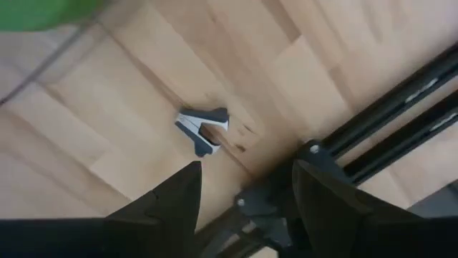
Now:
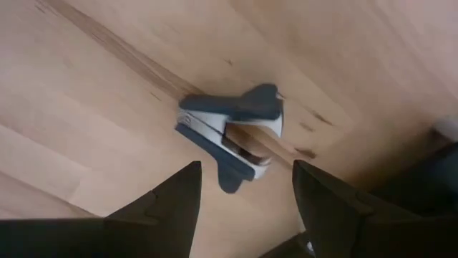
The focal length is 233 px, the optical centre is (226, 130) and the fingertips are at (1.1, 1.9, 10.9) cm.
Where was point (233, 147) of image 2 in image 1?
[203, 137]
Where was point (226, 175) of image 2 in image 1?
[198, 149]
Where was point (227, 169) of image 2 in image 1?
[199, 146]
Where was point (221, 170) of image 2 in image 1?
[196, 146]
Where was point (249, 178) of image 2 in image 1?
[209, 153]
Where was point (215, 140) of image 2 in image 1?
[195, 132]
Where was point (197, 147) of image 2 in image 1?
[184, 134]
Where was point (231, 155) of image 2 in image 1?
[202, 140]
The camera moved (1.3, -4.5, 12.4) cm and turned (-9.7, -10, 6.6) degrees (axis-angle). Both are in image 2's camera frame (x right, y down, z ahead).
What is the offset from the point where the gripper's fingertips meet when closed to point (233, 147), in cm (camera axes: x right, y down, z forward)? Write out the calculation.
In image 1: (203, 137)
Lens distortion: small
Corrected for the turn = (203, 137) rotated by (9.7, 10, -6.6) degrees = (242, 98)
Disparity in y = 98 - 147 = -49 px
Pixels from centre = 98 - 130 = -32 px
Depth = (focal length × move down - pixels from centre × move ahead) / disparity = (233 × (-4.5) - (-32) × 12.4) / (-49) = (-1048.5 - (-396.8)) / (-49) = -651.7 / (-49) = 13.3 cm
Right of the camera = (x - centre x) × depth / focal length = (233 - 226) × 13.3 / 233 = 0.4 cm
Down from the camera = (y - centre y) × depth / focal length = (147 - 130) × 13.3 / 233 = 1.0 cm
From the fingertips = (right, down, depth) - fingertips = (0.4, 1.0, 13.3) - (1.1, 1.9, 10.9) = (-0.7, -0.9, 2.4) cm
Between the fingers? no
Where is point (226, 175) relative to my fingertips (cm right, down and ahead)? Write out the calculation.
In image 1: (198, 149)
Lens distortion: small
Corrected for the turn = (198, 149) rotated by (9.7, 10, -6.6) degrees = (239, 110)
Disparity in y = 110 - 175 = -65 px
Pixels from centre = 110 - 130 = -20 px
Depth = (focal length × move down - pixels from centre × move ahead) / disparity = (233 × (-4.5) - (-20) × 12.4) / (-65) = (-1048.5 - (-248)) / (-65) = -800.5 / (-65) = 12.3 cm
Right of the camera = (x - centre x) × depth / focal length = (226 - 226) × 12.3 / 233 = 0.0 cm
Down from the camera = (y - centre y) × depth / focal length = (175 - 130) × 12.3 / 233 = 2.4 cm
From the fingertips = (right, down, depth) - fingertips = (0.0, 2.4, 12.3) - (1.1, 1.9, 10.9) = (-1.1, 0.5, 1.4) cm
Between the fingers? maybe
